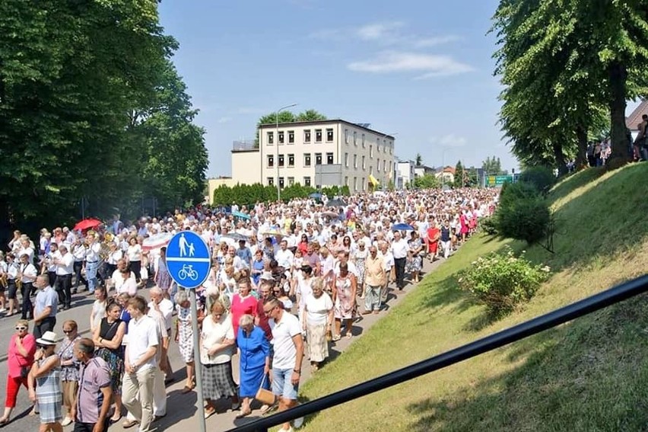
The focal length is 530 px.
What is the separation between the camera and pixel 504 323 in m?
8.00

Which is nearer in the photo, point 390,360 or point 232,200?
point 390,360

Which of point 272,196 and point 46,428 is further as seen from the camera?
point 272,196

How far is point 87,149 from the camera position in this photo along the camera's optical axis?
2523 cm

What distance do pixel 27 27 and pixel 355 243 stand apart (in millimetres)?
14855

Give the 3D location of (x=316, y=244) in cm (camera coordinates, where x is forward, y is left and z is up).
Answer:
(1410, 21, -74)

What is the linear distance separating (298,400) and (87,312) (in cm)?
907

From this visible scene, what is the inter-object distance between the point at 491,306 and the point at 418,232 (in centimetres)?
1117

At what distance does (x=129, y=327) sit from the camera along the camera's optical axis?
7.52 m

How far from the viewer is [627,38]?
15.1 metres

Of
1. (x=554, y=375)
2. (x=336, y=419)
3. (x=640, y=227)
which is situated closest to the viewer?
(x=554, y=375)

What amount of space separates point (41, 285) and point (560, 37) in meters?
16.6

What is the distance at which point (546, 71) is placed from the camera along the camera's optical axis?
18969mm

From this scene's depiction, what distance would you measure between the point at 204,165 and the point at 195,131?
7.66 m

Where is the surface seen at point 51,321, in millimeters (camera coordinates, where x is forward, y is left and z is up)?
(10203, 5205, -2018)

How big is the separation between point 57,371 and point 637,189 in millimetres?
10904

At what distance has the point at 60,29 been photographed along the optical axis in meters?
21.8

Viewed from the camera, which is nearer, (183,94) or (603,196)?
(603,196)

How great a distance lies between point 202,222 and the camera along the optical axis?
22484 millimetres

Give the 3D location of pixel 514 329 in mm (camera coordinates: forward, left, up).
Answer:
(1724, -614, -365)

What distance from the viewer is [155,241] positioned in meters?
16.1

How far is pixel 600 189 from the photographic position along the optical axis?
14.6m

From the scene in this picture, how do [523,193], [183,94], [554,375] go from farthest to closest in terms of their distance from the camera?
1. [183,94]
2. [523,193]
3. [554,375]
